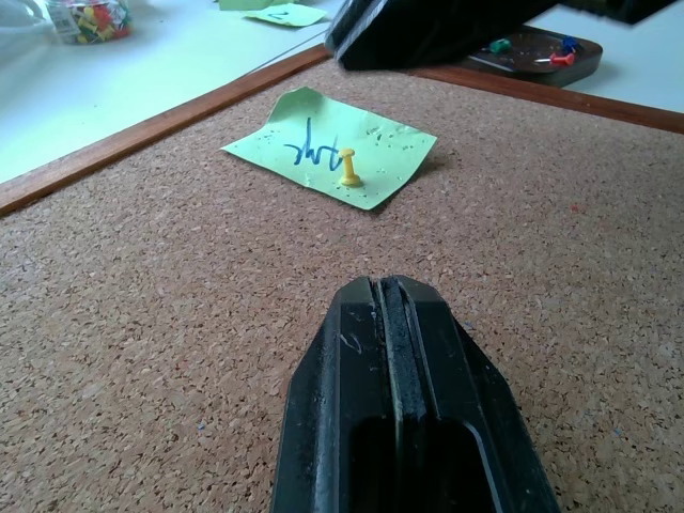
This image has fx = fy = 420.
Work out how far the green note at <330, 149> is from the camera's viewpoint. (Unit: millimetres)
=> About 183 mm
How far does the tray at <540, 51> sit from the green note at <330, 149>? (Unit: millimetres)
=> About 176 mm
If I'm looking through this camera, how far away is the tray at <540, 51>? (Unit: millimetres)
=> About 264 mm
Is the spot at <377, 371> farther from the camera than the spot at <212, 201>?
=> Nope
